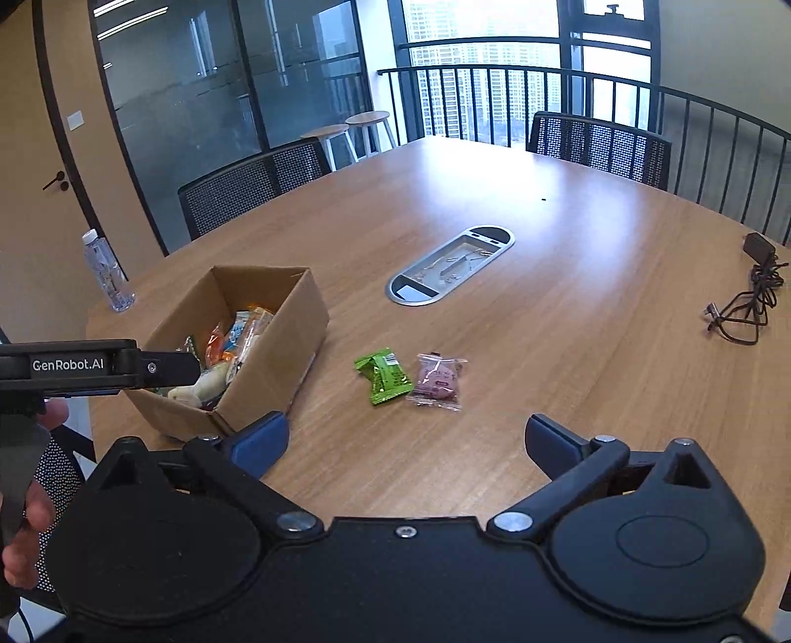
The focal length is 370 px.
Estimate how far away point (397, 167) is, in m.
0.936
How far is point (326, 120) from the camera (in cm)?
219.9
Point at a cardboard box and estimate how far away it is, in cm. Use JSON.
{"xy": [267, 380], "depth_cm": 32.6}
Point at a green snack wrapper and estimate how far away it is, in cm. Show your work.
Position in the image: (380, 367)
Endpoints: (372, 353), (394, 397)
Apparent span = √((394 − 372)² + (397 − 353)²) = 49 px
True span ≈ 5.3 cm
Depth = focal length × true span / apparent span = 370 × 5.3 / 49 = 40.0 cm
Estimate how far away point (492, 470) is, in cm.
30.7
